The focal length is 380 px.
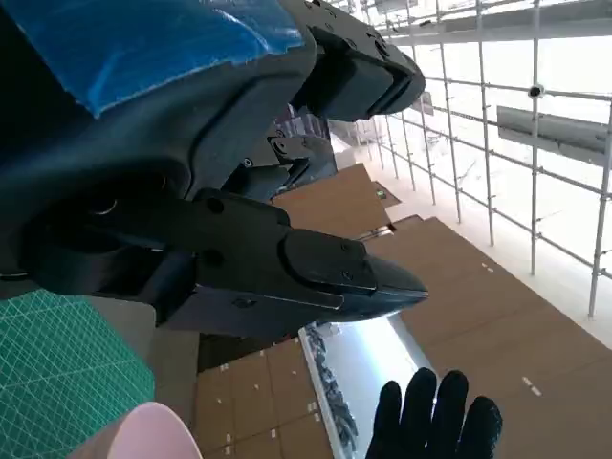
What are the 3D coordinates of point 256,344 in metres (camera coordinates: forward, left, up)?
(2.687, 0.343, -0.809)

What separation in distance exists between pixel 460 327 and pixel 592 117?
4.997ft

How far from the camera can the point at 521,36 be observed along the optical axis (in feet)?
8.038

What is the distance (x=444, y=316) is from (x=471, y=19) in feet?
7.388

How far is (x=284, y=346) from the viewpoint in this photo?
8.508 ft

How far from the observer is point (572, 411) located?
1.551 meters

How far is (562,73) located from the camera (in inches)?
92.92

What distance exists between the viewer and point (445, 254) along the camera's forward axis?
2774 millimetres

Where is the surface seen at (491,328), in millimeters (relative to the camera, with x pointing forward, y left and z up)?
(2053, -1032, -532)

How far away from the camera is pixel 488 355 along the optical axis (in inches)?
75.34

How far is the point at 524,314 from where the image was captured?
2067 mm

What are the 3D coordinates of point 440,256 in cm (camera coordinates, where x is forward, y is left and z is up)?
(277.2, -100.4, -18.4)

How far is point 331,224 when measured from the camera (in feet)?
12.576

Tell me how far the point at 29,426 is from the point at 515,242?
342.2 centimetres

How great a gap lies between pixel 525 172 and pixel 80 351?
10.613 feet

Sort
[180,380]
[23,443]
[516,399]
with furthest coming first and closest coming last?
[180,380] → [516,399] → [23,443]

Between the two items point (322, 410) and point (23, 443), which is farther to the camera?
point (322, 410)

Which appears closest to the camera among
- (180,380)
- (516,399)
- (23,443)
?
(23,443)

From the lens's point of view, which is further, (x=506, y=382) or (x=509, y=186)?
(x=509, y=186)

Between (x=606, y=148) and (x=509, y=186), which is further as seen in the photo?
(x=509, y=186)

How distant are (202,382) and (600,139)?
9.627 ft

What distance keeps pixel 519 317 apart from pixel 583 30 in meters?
1.627

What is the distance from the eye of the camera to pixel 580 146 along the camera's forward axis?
2.385 m
